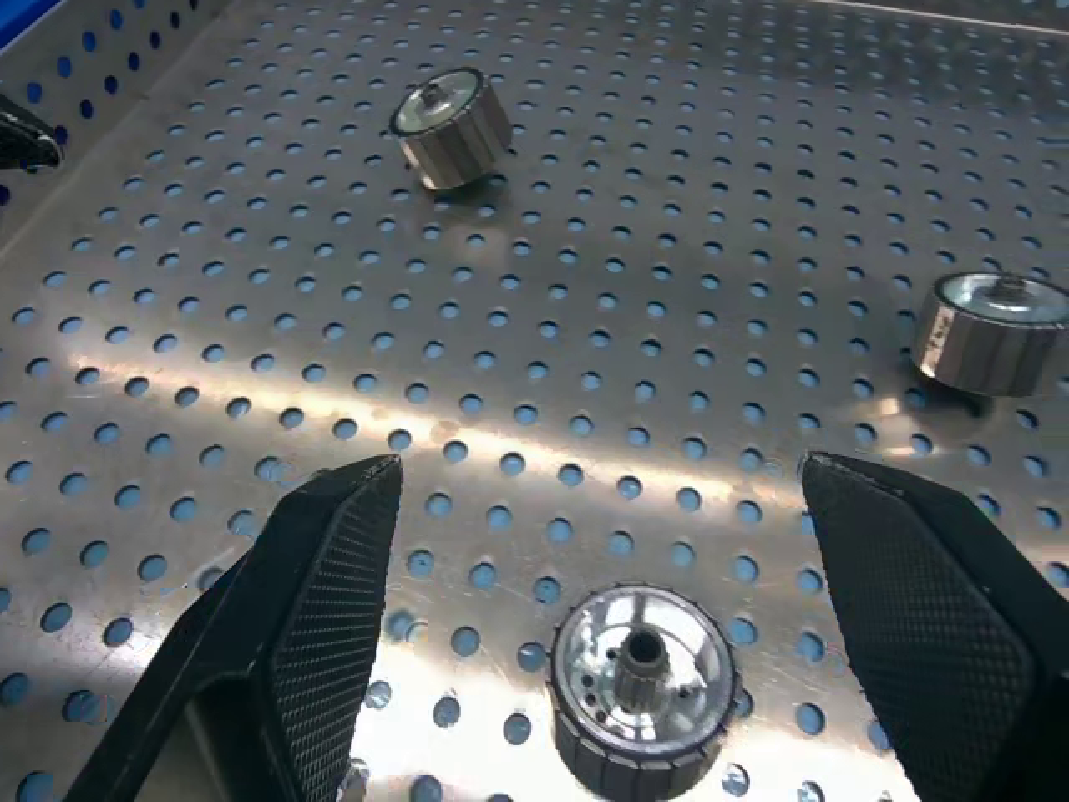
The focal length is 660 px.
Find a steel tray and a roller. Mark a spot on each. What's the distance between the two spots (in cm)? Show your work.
Steel tray: at (702, 251), depth ≈ 22.8 cm
Roller: at (643, 682), depth ≈ 12.5 cm
Difference across the image ≈ 11.2 cm
Depth difference = 22.8 − 12.5 = 10.3 cm
Total distance = √(difference across the image² + depth difference²) = √(11.2² + 10.3²) = 15.2 cm
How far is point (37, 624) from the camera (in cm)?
15.5
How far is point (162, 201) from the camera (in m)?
0.236
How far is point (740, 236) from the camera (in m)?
0.232
